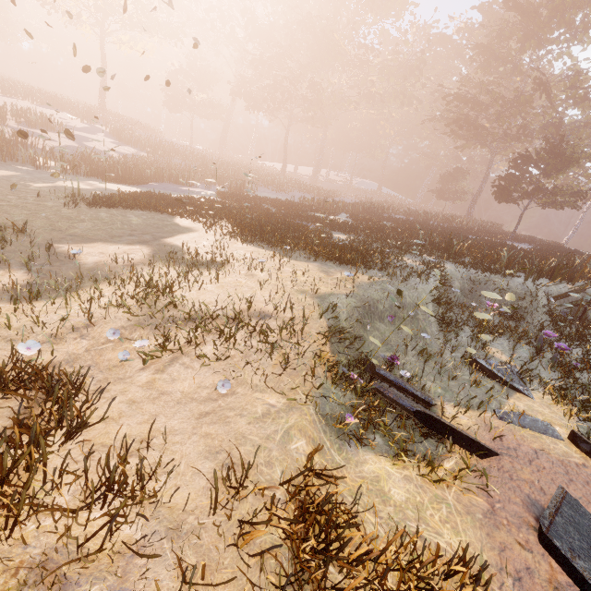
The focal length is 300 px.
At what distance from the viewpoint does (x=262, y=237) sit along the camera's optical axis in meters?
10.7

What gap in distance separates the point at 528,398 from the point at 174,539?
6.91 m

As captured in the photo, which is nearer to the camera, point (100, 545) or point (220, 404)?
point (100, 545)

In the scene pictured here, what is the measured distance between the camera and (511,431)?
16.8 feet

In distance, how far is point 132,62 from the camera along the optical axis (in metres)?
57.7

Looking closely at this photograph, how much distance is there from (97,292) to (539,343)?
1108 centimetres

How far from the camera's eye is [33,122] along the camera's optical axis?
24531 mm

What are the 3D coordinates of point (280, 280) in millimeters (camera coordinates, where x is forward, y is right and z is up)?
(7516, -388, 388)

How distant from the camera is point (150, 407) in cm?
409

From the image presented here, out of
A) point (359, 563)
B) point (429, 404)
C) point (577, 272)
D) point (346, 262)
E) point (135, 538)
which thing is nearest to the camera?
point (135, 538)

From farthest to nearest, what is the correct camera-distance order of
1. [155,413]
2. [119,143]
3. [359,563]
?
1. [119,143]
2. [155,413]
3. [359,563]

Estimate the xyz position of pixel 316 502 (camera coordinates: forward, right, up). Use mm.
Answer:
(3008, 211, -2110)

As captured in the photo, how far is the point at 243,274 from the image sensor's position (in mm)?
7695

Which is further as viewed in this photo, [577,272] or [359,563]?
[577,272]

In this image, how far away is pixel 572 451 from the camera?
4.95m

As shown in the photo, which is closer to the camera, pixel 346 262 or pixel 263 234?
pixel 346 262

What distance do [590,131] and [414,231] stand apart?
36027mm

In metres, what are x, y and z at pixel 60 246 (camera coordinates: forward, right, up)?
(8.14, -6.47, 1.36)

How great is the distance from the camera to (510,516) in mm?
3688

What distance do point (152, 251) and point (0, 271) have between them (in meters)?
3.31

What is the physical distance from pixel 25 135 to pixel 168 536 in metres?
11.4

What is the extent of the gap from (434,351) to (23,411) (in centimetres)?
727

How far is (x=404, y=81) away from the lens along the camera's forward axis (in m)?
43.3
